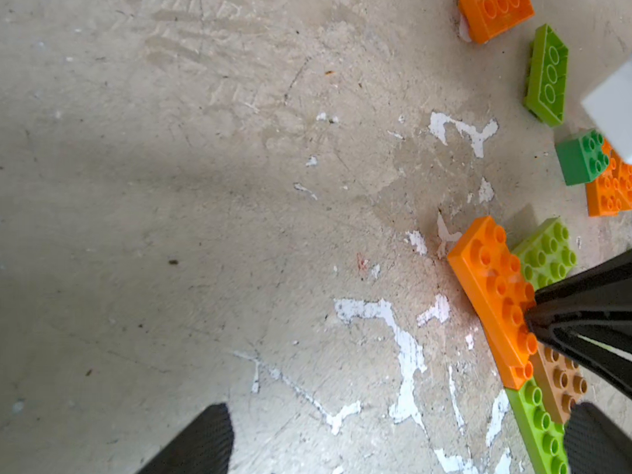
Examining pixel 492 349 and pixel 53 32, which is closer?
pixel 53 32

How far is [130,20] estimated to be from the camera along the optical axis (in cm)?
14.2

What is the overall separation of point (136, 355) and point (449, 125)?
172 mm

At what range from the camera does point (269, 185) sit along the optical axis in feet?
0.523

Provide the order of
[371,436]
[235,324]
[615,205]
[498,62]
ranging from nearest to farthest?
[235,324] < [371,436] < [498,62] < [615,205]

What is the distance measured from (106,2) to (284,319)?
0.381 feet

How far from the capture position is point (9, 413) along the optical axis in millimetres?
126

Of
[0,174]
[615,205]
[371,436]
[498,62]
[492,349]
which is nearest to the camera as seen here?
[0,174]

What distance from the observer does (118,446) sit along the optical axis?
0.135 m

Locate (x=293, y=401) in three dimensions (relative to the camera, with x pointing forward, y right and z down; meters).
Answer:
(0.159, -0.006, 0.058)

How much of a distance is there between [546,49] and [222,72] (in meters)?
0.228

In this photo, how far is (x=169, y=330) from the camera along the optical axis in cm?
14.3

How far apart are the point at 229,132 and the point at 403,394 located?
0.130m

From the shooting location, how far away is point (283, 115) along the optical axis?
164mm

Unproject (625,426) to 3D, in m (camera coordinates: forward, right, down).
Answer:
(0.278, 0.246, 0.143)

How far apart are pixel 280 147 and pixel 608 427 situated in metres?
0.136

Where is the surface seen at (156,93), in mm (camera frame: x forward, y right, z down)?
(144, -52, -46)

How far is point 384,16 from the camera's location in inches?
7.54

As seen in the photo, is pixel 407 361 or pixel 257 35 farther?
pixel 407 361

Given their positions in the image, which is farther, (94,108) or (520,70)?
(520,70)

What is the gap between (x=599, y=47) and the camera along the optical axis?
1.021 feet

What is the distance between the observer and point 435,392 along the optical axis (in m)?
0.190

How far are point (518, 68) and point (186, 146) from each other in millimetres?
224
